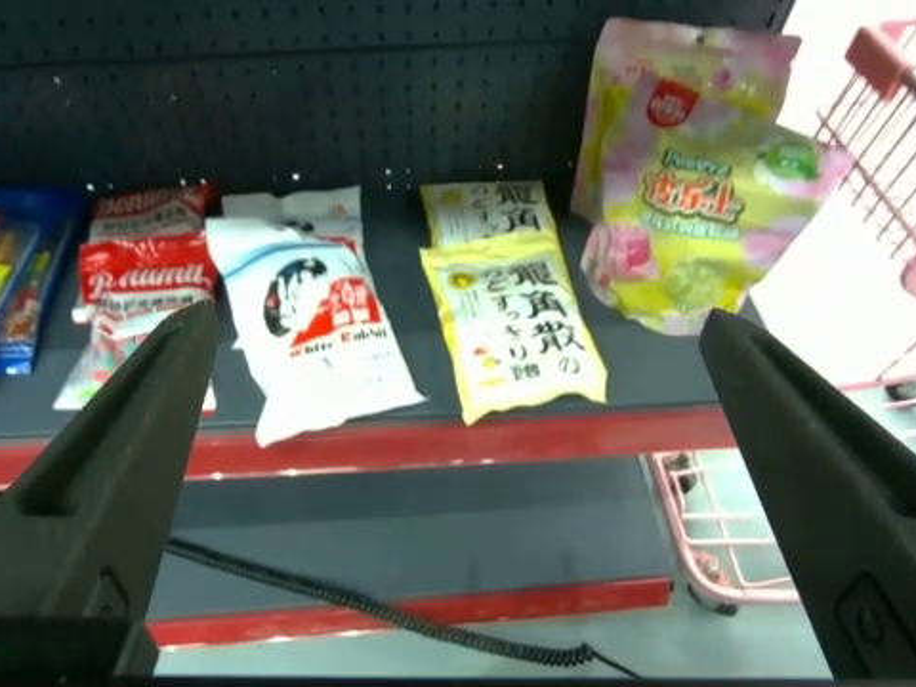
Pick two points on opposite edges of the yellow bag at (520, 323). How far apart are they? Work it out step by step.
True size ≈ 11.8 cm
Edges: (447, 343), (576, 309)
Size in the image = √((576 − 447)² + (343 − 309)²) = 133 px
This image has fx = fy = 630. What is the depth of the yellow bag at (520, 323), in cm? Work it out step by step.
Distance from the camera = focal length × true size / size in the image = 630 × 11.8 / 133 = 55.9 cm
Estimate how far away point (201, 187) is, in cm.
62.6
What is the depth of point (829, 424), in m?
0.097
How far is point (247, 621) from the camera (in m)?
0.755
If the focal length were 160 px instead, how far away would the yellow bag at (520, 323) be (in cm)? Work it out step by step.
Distance from the camera = focal length × true size / size in the image = 160 × 11.8 / 133 = 14.2 cm
